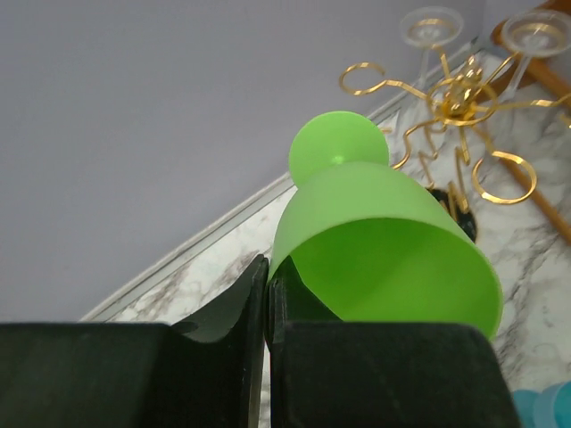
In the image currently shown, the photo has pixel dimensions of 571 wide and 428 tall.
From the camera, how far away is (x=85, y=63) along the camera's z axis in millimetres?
390

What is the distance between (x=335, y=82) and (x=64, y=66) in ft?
1.418

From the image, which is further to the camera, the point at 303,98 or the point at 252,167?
the point at 252,167

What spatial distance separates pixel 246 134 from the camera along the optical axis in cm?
60.2

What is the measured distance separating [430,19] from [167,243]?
559 millimetres

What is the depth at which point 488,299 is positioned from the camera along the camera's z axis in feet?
0.402

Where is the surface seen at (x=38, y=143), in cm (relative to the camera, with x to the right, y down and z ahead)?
(-30.1, -9.1, 41.7)

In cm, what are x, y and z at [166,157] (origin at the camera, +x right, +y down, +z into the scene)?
(-18.9, -9.5, 53.9)

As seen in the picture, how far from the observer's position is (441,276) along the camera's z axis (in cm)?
15.2

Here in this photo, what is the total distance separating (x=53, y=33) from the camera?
1.168ft

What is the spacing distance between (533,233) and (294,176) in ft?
1.640

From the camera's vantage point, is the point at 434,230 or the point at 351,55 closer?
the point at 434,230

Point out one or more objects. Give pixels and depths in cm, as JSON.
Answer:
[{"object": "rack", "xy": [459, 98], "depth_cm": 34.3}]

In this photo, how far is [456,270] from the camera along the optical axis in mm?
143

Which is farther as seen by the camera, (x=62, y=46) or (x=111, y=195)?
(x=111, y=195)

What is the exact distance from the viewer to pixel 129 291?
67.3 cm

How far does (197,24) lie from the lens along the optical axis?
16.98 inches

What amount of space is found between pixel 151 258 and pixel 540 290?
66.3 centimetres
